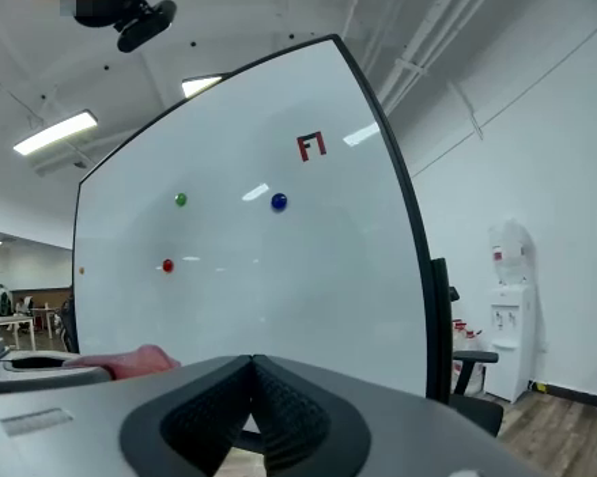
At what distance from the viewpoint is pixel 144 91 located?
4.855 ft

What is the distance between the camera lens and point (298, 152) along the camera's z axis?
1.215 feet

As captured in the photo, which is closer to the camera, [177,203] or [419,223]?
[419,223]

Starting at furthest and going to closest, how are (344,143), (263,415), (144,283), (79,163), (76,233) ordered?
(79,163), (76,233), (144,283), (344,143), (263,415)

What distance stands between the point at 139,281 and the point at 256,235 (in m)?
0.354

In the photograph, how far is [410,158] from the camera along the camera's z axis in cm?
235.4

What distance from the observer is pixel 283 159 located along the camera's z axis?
375 millimetres

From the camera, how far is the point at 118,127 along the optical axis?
172.0 centimetres

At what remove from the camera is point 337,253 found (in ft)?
1.085

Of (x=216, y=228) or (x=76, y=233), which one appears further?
(x=76, y=233)

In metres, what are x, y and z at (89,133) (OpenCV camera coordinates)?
(-2.461, -1.399, 1.582)

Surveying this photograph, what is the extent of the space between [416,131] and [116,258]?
289.8 cm

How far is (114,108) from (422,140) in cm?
337.8

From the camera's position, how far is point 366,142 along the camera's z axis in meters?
0.347

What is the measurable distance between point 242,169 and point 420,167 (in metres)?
2.473

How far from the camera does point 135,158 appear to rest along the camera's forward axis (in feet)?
1.619

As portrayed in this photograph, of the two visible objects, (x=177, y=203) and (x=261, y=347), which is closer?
(x=261, y=347)

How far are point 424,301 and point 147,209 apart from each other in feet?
2.062

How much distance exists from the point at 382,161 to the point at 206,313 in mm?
428

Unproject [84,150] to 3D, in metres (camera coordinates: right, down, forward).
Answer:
(-2.780, -1.315, 1.756)

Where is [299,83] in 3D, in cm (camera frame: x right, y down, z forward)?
(1.6, -32.9, 39.1)

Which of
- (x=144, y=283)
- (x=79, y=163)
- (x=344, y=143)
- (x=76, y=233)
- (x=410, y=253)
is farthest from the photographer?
(x=79, y=163)

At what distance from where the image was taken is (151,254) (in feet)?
1.380
